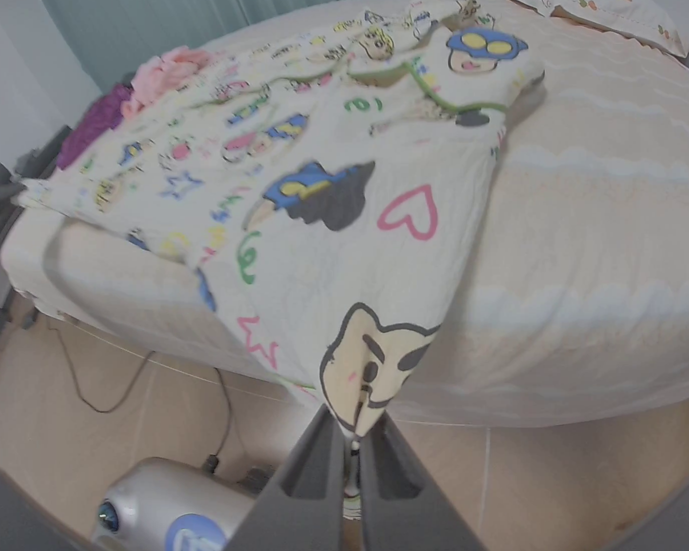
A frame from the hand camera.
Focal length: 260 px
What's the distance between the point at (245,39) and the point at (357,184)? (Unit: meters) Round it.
0.88
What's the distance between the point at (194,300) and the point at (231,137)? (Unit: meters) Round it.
0.13
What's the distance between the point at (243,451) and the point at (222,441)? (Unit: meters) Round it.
0.06
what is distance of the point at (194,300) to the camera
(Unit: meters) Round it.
0.14
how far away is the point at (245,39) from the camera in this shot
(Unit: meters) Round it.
0.57
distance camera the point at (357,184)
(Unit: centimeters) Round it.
9
